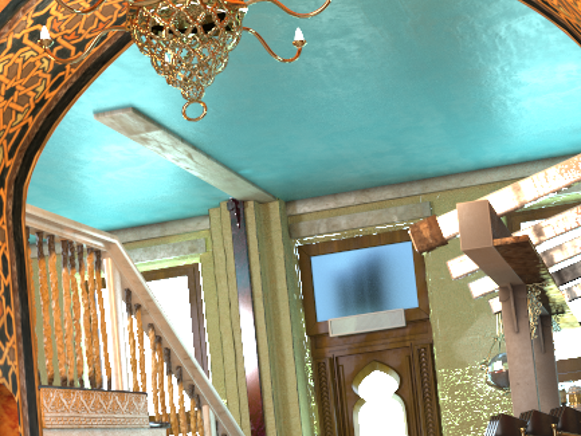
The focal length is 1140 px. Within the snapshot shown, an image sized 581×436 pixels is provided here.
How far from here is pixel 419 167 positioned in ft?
41.9

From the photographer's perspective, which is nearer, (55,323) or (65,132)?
(55,323)

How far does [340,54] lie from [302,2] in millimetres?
1105

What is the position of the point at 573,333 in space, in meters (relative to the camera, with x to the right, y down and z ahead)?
(3.22, 1.29, 12.67)

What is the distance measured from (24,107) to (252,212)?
6542mm

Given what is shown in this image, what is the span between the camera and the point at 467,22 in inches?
343

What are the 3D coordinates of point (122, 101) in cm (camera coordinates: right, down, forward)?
(-136, -92, 980)

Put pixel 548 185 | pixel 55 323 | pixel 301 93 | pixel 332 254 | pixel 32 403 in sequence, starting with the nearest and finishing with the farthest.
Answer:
1. pixel 548 185
2. pixel 32 403
3. pixel 55 323
4. pixel 301 93
5. pixel 332 254

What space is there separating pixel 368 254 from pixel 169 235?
7.99 feet

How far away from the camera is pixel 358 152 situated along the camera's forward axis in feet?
39.2

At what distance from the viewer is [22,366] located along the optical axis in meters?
6.89

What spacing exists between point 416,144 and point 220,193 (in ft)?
8.06

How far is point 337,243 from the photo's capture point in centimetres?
1370

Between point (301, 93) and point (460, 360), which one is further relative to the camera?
point (460, 360)

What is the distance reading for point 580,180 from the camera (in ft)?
20.9

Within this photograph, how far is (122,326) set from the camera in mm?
8458

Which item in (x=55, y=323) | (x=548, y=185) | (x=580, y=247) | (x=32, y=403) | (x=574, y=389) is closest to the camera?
(x=548, y=185)

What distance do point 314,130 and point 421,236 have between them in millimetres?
4646

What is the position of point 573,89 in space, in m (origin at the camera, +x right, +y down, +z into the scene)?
(2.58, -1.19, 10.53)

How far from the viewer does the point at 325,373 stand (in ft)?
44.3

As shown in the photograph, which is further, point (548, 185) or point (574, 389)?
point (574, 389)

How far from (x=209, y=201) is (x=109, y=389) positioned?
571 centimetres

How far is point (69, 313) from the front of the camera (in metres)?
7.78
